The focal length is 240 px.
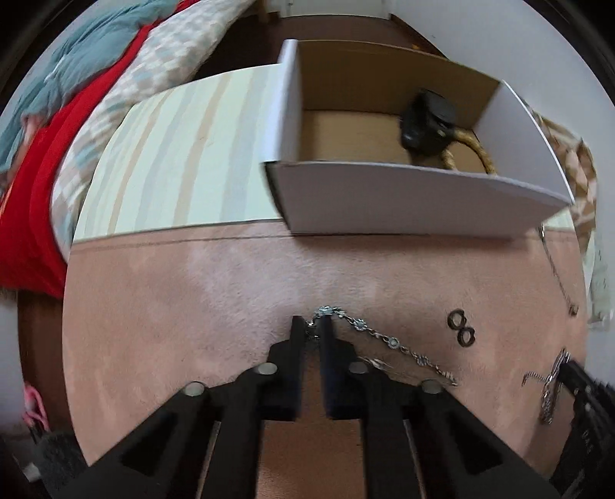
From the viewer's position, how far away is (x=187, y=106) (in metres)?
0.188

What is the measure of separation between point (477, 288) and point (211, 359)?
0.178m

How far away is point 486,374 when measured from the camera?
113 mm

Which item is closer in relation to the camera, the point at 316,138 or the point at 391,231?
the point at 391,231

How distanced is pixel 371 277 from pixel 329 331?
46mm

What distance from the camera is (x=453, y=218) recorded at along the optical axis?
112 millimetres

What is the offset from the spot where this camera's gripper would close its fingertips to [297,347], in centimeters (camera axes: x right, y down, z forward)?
(-0.5, 0.2, -3.5)

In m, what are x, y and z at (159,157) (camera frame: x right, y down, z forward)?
(-0.138, -0.096, 0.170)

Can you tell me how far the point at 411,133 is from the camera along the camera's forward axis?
5.69 inches

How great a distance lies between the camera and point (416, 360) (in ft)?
0.395

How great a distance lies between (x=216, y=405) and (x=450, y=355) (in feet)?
0.432

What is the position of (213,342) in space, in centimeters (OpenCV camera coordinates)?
(-5.8, 4.9, 12.8)

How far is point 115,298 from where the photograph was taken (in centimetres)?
13.7

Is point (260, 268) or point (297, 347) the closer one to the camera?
point (297, 347)

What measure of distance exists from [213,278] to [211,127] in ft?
0.456

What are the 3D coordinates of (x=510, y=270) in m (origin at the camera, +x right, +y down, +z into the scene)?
(0.153, 0.007, 0.130)

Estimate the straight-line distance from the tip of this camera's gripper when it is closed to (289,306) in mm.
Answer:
14

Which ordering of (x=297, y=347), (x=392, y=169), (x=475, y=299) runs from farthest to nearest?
1. (x=475, y=299)
2. (x=297, y=347)
3. (x=392, y=169)

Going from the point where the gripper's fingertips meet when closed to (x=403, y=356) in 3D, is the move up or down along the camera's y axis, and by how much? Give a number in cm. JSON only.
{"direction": "down", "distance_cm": 2.1}

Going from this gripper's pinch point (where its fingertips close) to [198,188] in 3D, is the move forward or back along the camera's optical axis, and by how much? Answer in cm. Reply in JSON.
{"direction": "forward", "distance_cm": 2.6}

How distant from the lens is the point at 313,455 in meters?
0.107

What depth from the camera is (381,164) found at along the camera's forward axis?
0.072m

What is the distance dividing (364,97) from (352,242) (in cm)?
12.3

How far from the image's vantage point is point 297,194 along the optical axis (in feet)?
0.315

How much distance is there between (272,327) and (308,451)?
0.271 feet

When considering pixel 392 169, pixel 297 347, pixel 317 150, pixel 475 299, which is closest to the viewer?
pixel 392 169

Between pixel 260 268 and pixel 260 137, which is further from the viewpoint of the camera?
pixel 260 137
